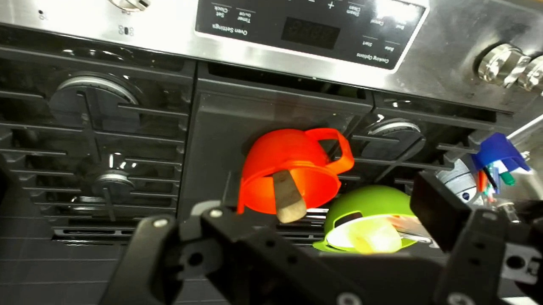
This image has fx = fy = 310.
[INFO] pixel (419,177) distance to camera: 6 inches.
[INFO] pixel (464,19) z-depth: 14 inches.
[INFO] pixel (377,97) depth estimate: 17 inches.
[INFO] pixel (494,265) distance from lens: 3 inches.
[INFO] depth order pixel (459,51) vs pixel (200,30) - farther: Pixel (459,51).
